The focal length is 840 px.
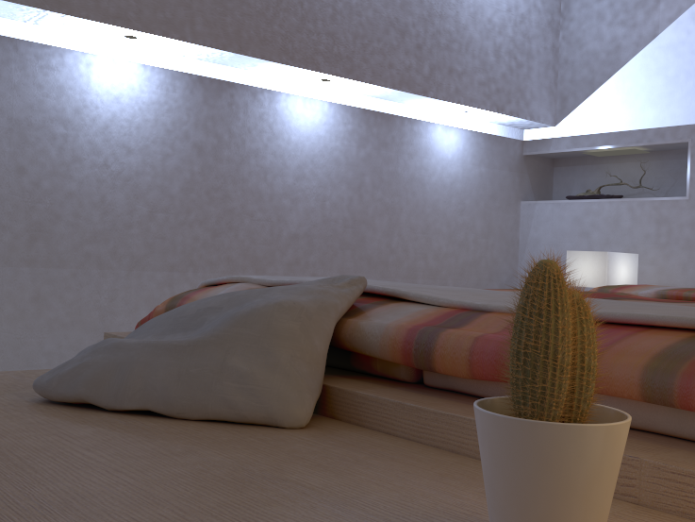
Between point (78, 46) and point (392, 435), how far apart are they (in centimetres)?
244

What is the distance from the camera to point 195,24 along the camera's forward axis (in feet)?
10.6

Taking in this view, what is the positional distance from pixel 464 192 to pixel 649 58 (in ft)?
3.82

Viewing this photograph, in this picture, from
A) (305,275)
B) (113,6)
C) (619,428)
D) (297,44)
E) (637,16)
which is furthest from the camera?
(637,16)

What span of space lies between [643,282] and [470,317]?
10.4ft

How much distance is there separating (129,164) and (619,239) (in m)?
2.55

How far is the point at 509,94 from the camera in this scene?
14.6 ft

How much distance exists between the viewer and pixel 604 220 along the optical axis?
4461 millimetres

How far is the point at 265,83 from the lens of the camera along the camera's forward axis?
12.2 ft

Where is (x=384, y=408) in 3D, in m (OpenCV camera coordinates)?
(0.06, 0.23, 1.29)

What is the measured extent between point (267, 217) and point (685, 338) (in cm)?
277

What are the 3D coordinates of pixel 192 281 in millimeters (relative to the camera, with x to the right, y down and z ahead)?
(-650, 87, 3513)

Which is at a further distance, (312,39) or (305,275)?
(305,275)

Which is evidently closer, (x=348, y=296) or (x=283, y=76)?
(x=348, y=296)

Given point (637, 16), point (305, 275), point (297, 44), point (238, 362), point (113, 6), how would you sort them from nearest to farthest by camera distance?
point (238, 362) → point (113, 6) → point (297, 44) → point (305, 275) → point (637, 16)

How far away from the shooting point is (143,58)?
10.9 ft

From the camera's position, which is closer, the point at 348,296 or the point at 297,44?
the point at 348,296

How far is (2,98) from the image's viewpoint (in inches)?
118

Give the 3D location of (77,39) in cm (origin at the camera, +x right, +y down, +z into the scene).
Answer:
(-103, -84, 316)

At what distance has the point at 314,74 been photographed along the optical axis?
144 inches

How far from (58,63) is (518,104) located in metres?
2.44

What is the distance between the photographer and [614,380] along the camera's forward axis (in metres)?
1.08

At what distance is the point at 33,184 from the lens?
307 centimetres
